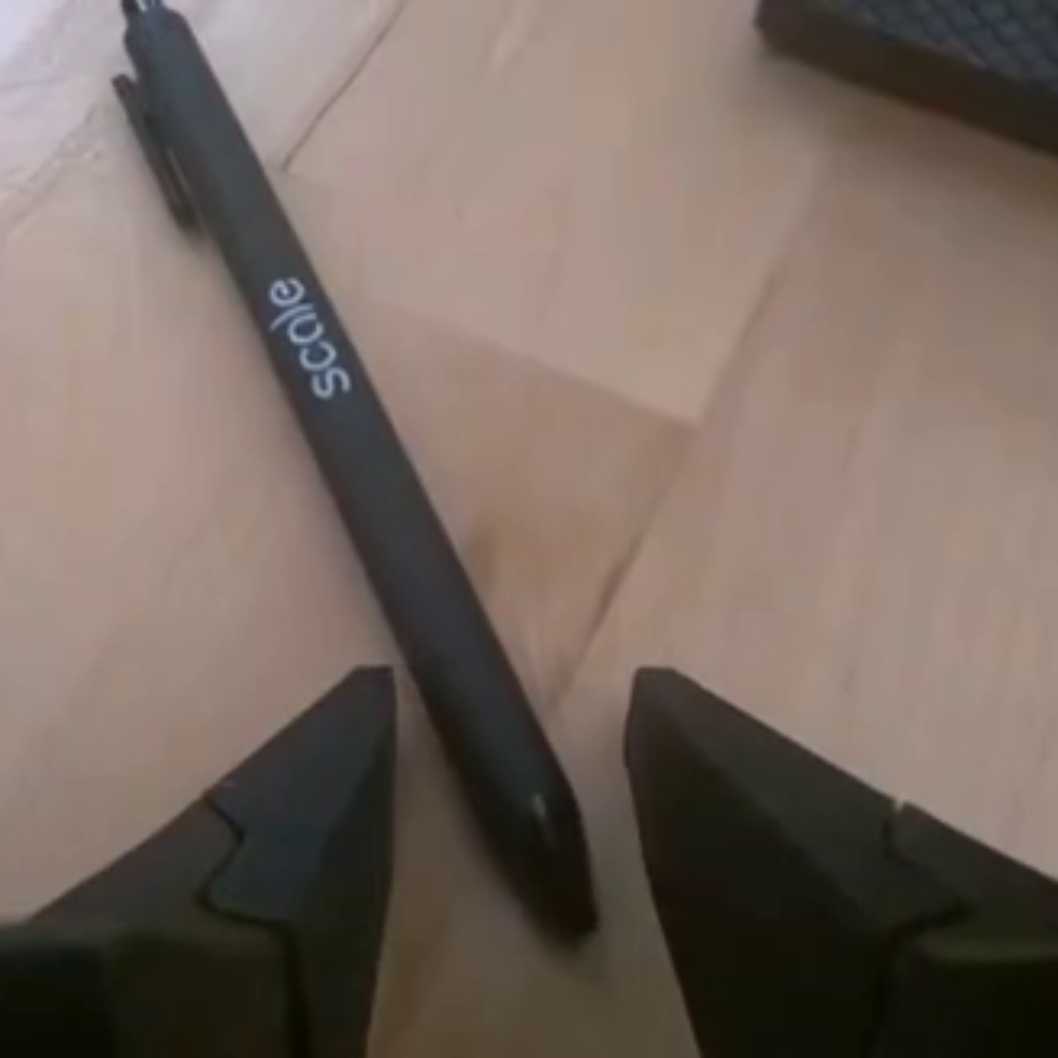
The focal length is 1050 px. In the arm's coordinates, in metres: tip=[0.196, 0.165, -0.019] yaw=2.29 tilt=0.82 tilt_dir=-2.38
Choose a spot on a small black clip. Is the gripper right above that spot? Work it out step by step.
Small black clip: at (166, 169)
Going straight down, the gripper lands at: (522, 746)
Offset right in the image ≈ -0.041 m
Offset up in the image ≈ 0.070 m
Image right, in the arm's axes = (cos(yaw), sin(yaw)) = (cos(2.29), sin(2.29)) = (-0.659, 0.752)
Image up, in the arm's axes = (-sin(yaw), cos(yaw)) = (-0.752, -0.659)
Move = offset right · image right + offset up · image up = -0.041 · (-0.659, 0.752) + 0.070 · (-0.752, -0.659) = (-0.026, -0.077) m
Target = tip + move = (0.196, 0.165) + (-0.026, -0.077) = (0.170, 0.088) m
Distance to move = √((-0.026)² + (-0.077)²) = 0.081 m
Lined up (within 0.02 m)? 0.081 ≥ 0.02, so no
